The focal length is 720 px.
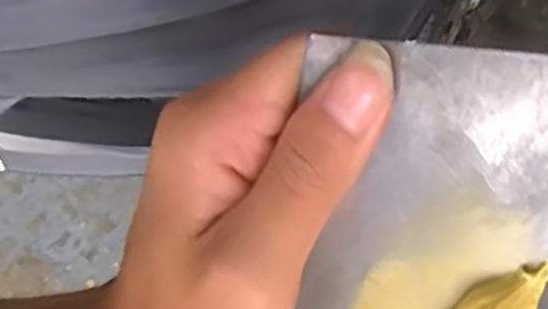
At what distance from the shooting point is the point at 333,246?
198mm

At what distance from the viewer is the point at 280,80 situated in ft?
0.591

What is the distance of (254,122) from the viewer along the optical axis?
18.2 cm

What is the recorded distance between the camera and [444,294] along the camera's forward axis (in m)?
0.188

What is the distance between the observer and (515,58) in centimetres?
15.8

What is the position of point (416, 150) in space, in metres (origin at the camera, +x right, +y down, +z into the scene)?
(0.035, -0.001, 0.177)

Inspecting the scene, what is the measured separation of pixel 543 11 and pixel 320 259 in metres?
1.387

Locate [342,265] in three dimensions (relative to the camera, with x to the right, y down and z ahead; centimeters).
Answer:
(1.9, 3.1, 19.9)

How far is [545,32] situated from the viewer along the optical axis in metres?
1.445

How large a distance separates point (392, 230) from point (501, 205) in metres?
0.030

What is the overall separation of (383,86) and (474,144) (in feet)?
0.086

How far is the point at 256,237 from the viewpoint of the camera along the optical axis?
0.176 m

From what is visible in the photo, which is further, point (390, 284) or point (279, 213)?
point (390, 284)

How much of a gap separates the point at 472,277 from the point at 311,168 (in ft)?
0.172

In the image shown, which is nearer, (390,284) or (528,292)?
(528,292)

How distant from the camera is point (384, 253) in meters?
0.192

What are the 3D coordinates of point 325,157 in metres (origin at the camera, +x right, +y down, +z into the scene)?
(0.012, 0.001, 0.173)

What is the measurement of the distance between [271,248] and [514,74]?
2.74 inches

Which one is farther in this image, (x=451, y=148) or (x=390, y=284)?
(x=390, y=284)

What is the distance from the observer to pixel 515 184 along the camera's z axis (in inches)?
6.65

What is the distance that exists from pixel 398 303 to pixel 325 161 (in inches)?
1.98
